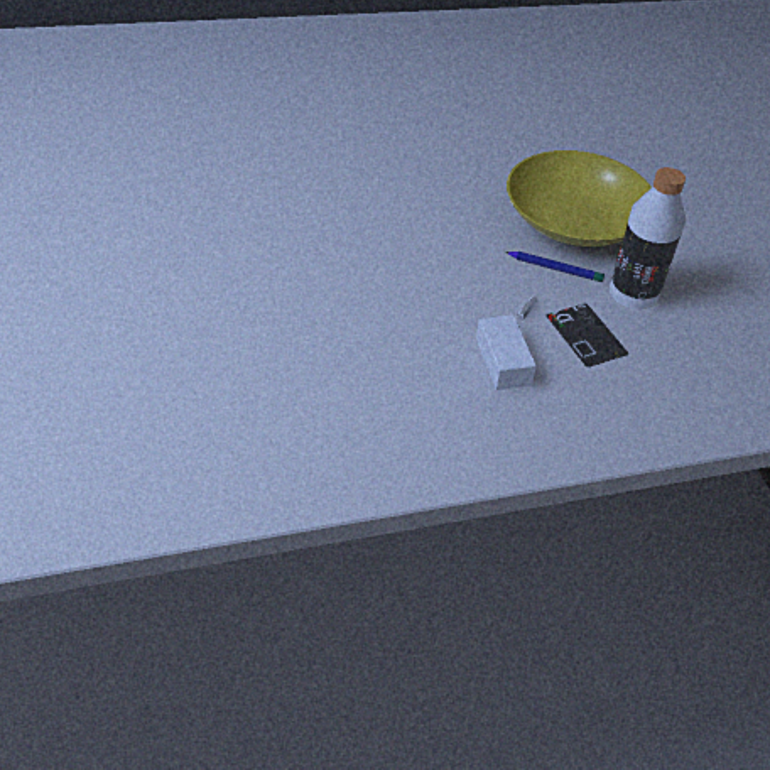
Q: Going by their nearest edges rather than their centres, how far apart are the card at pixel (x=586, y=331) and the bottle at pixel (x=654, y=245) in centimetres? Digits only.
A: 3
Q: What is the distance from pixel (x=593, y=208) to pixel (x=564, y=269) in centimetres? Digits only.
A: 14
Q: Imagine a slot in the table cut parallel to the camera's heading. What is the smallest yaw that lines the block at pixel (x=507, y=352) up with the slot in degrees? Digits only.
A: 14
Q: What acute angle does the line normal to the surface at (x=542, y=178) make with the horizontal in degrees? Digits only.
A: 49
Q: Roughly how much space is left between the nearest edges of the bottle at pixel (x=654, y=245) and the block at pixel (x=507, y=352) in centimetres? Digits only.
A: 14
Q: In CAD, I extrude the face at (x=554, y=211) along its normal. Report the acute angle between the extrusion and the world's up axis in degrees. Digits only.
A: 0
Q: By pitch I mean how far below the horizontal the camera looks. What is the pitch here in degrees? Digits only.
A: 48
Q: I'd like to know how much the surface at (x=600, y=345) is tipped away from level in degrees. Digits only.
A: 0
